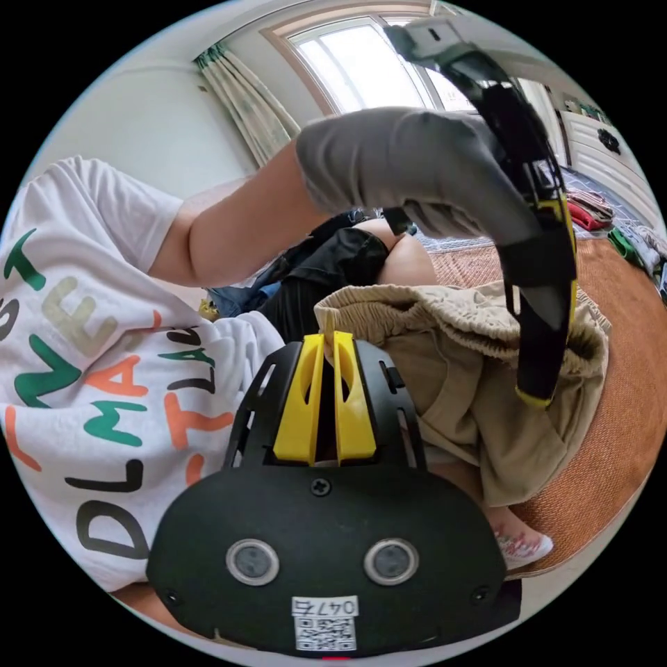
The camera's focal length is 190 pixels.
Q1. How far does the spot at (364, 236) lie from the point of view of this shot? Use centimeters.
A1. 27.3 centimeters

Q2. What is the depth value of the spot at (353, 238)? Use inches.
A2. 10.9 inches

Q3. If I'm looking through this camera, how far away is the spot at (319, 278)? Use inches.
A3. 10.4 inches

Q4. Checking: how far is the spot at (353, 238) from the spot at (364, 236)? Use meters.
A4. 0.017 meters

